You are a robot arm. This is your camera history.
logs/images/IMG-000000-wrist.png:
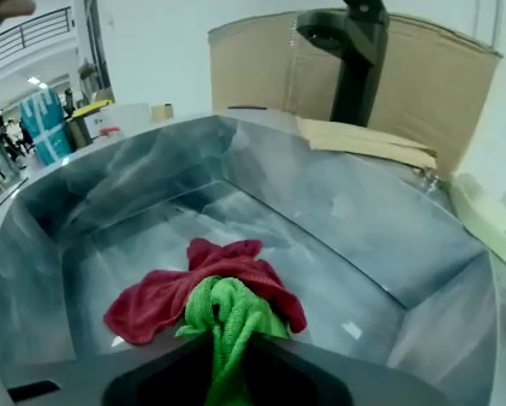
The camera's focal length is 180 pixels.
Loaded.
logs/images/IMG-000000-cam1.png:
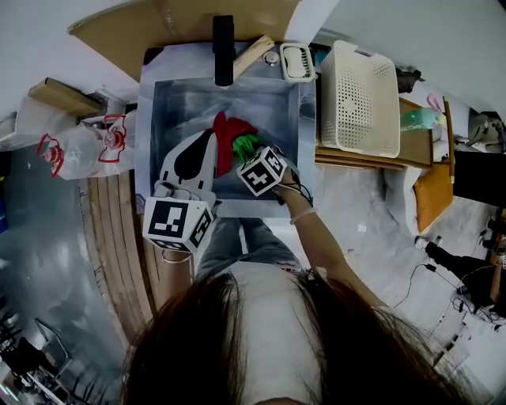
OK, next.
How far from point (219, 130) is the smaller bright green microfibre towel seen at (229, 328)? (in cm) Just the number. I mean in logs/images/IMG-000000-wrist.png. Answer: 32.6
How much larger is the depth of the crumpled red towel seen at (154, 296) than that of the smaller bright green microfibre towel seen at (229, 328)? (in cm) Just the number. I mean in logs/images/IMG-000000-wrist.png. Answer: 7.0
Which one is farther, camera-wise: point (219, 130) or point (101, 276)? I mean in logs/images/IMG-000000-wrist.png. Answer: point (219, 130)
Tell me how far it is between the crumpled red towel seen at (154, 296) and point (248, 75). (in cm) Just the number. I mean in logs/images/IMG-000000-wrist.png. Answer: 49.3
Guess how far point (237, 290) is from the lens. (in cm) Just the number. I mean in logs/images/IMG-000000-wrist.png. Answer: 10.2
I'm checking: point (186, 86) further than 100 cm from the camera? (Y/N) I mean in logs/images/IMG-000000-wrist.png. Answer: N.
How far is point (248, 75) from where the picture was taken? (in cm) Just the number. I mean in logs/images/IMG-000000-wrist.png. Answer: 41.4
